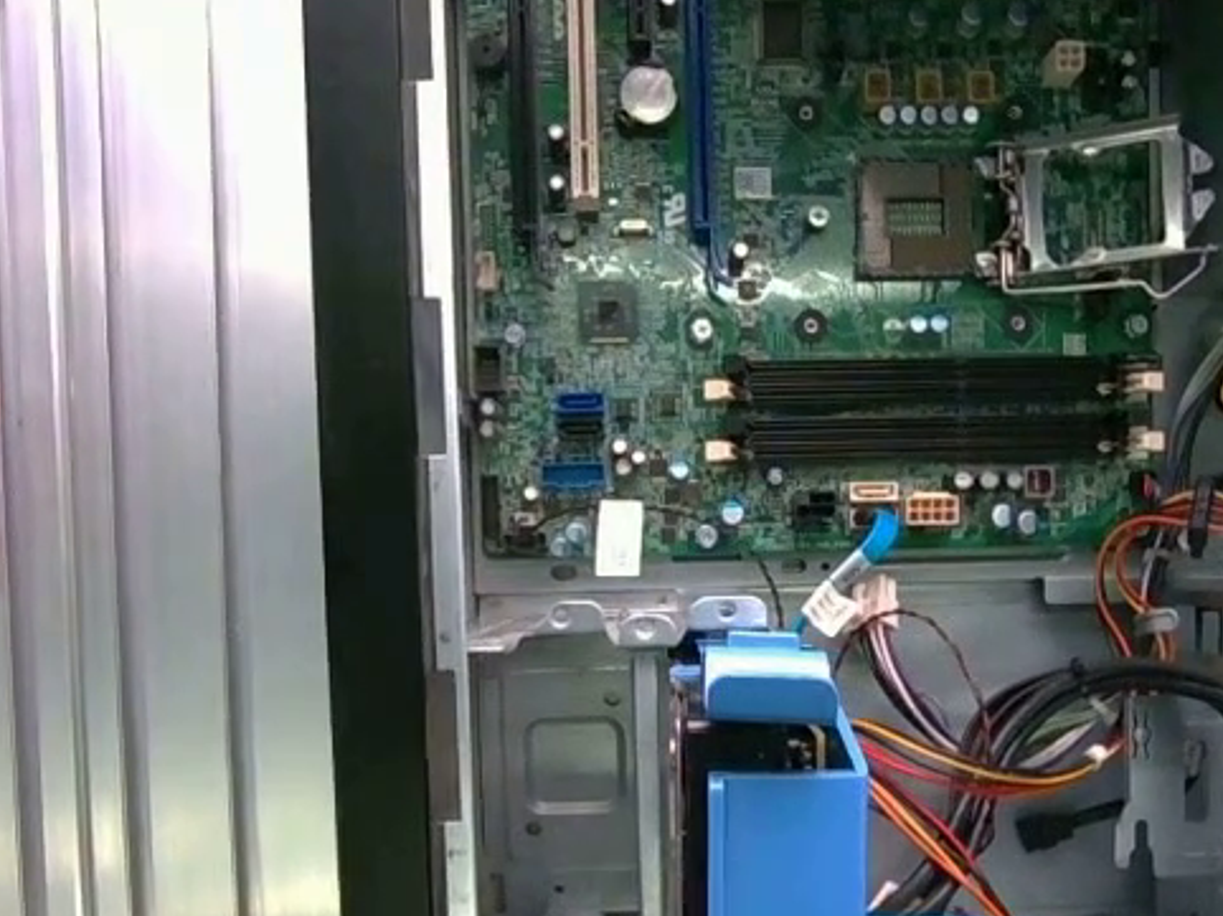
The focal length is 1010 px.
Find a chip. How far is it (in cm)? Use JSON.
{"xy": [919, 229], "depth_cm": 35.5}
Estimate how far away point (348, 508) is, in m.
0.199
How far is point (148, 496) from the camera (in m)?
0.368
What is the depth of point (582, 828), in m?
0.374
